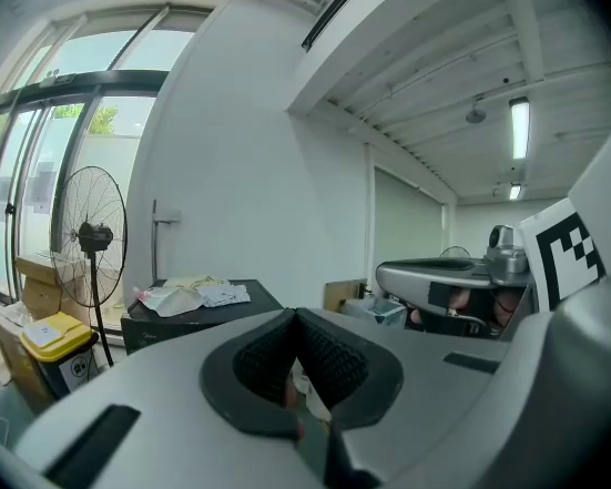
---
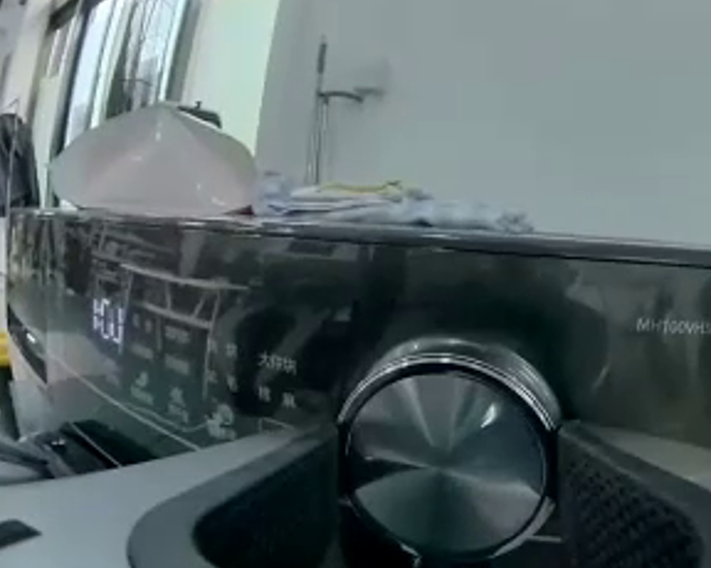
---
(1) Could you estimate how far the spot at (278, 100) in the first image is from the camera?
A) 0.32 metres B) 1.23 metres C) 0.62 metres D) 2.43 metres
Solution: B) 1.23 metres
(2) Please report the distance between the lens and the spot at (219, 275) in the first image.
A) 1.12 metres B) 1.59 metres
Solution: A) 1.12 metres
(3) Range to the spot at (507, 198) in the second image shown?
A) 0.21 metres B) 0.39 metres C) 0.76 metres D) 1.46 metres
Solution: C) 0.76 metres
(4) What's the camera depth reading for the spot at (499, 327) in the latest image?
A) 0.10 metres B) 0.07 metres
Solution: A) 0.10 metres
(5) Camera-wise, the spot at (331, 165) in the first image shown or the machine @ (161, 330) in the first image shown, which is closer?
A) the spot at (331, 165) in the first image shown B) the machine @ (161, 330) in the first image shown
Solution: B) the machine @ (161, 330) in the first image shown
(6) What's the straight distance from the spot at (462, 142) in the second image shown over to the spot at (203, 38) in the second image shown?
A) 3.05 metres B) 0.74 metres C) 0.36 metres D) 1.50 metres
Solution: D) 1.50 metres
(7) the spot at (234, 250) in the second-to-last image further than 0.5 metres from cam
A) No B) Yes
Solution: B) Yes
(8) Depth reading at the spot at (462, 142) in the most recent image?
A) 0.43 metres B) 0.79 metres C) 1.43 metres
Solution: B) 0.79 metres
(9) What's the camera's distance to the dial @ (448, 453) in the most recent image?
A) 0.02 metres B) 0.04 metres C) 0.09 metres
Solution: C) 0.09 metres
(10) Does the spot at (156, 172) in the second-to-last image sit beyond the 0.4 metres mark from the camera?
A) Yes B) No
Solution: A) Yes
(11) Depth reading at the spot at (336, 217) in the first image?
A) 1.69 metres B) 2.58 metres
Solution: A) 1.69 metres
